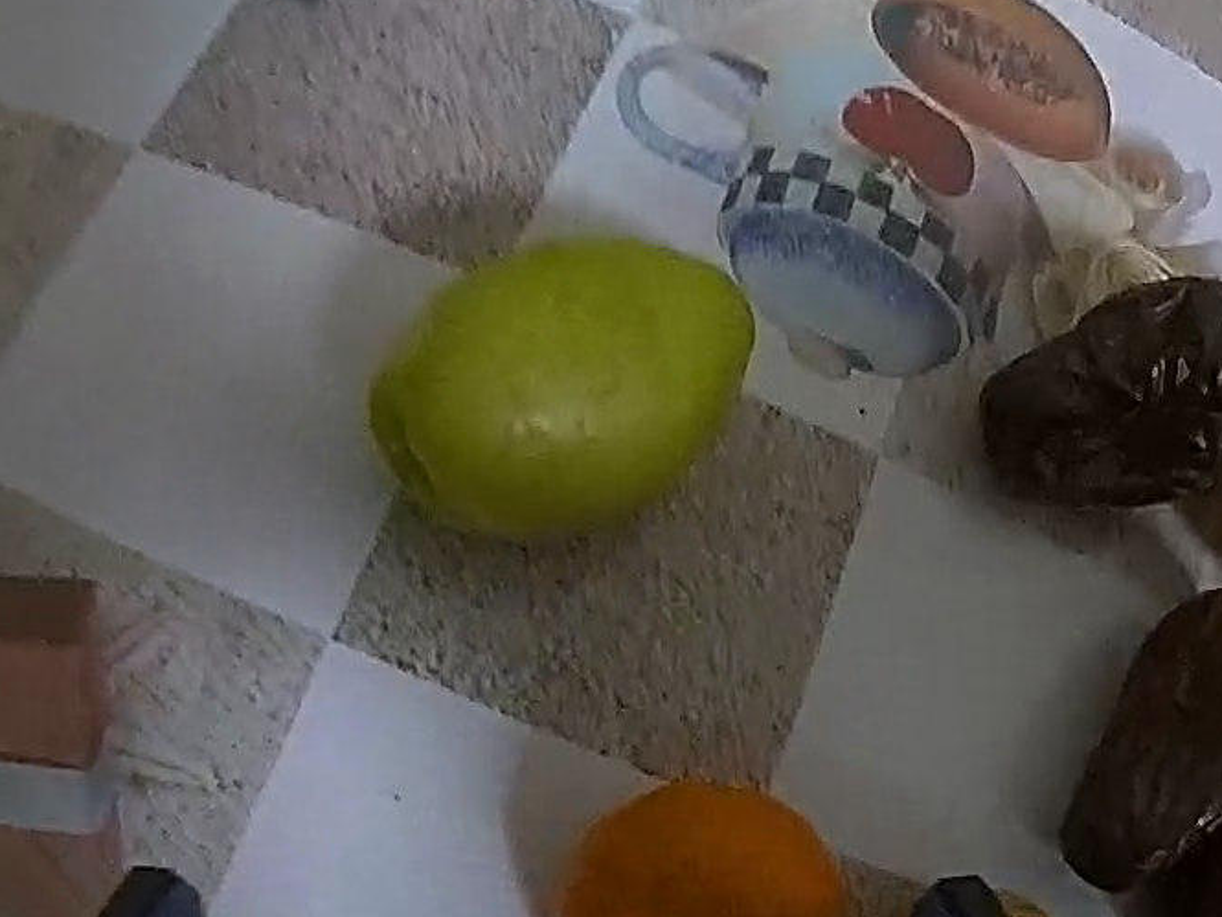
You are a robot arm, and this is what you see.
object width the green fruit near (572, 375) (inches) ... 1.4
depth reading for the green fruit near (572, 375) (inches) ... 5.2
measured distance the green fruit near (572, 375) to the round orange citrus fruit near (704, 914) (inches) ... 2.6
